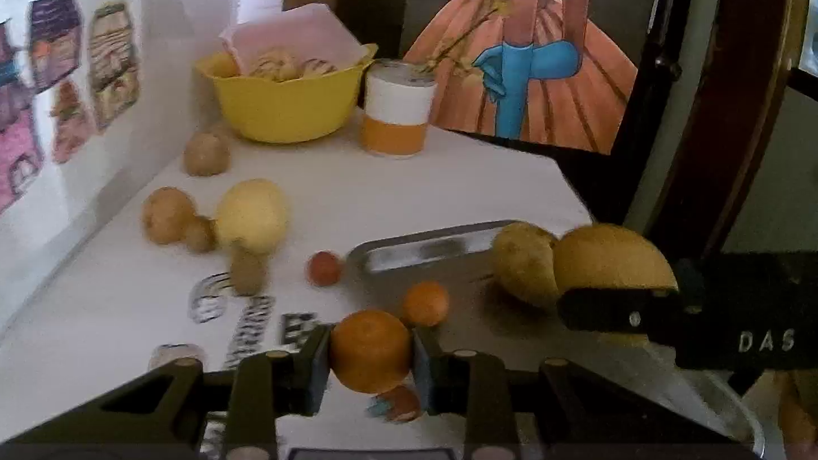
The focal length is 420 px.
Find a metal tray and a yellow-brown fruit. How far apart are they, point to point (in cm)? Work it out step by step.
Metal tray: pixel (422, 245), depth ≈ 32.9 cm
Yellow-brown fruit: pixel (524, 262), depth ≈ 27.6 cm
Gap across the image ≈ 6.6 cm
Depth gap = 32.9 - 27.6 = 5.3 cm
Distance = sqrt(gap across the image^2 + depth gap^2) = sqrt(6.6^2 + 5.3^2) = 8.5 cm
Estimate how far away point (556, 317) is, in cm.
28.5
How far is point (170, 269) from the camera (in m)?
0.282
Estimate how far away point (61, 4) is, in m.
0.186
